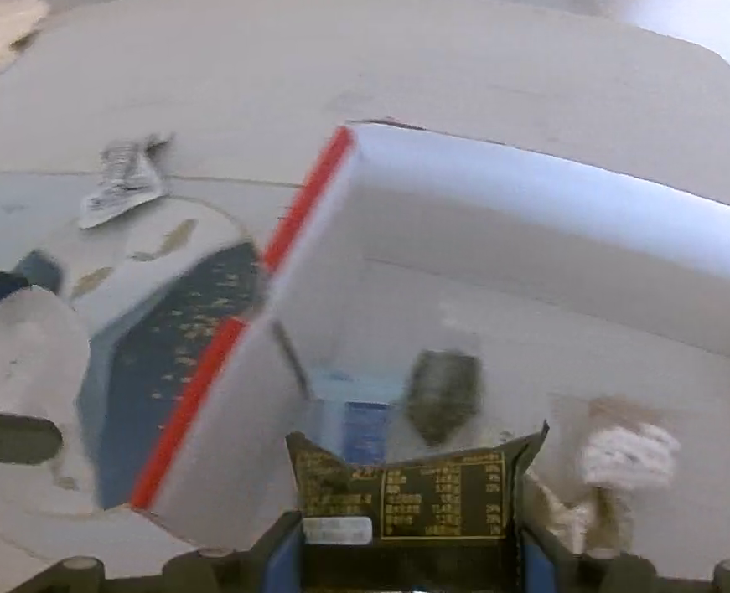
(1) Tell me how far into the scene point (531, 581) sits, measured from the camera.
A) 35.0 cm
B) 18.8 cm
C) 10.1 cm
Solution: C
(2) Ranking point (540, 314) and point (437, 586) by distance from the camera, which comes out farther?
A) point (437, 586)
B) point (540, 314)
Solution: B
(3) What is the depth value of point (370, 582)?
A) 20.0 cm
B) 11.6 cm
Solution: B
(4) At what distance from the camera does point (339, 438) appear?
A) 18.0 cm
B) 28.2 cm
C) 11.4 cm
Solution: B
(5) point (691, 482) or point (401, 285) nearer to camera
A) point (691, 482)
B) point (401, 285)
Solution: A
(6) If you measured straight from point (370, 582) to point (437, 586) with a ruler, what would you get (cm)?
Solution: 1.4 cm
